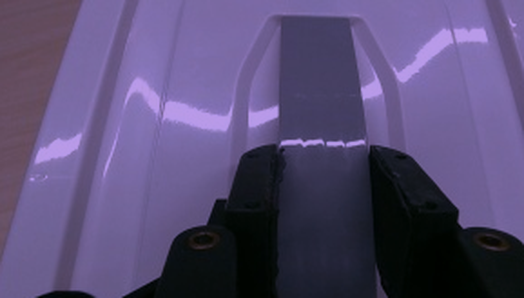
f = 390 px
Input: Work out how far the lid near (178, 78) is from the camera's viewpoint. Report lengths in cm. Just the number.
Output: 12.4
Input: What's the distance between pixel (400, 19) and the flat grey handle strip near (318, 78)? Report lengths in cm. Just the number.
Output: 4.5
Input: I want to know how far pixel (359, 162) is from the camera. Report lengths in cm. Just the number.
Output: 9.8
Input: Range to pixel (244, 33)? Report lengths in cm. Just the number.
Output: 13.1
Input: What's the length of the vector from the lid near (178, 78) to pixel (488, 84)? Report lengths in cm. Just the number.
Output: 9.6
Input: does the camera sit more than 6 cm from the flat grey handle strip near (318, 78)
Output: Yes
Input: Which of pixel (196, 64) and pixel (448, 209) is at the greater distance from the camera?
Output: pixel (196, 64)
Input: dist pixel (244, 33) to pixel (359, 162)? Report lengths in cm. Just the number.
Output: 6.1
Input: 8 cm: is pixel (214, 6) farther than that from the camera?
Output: Yes
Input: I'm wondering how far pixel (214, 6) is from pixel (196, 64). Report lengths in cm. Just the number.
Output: 2.7
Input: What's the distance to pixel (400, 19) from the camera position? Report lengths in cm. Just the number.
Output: 13.1
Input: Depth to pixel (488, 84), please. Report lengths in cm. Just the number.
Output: 11.7
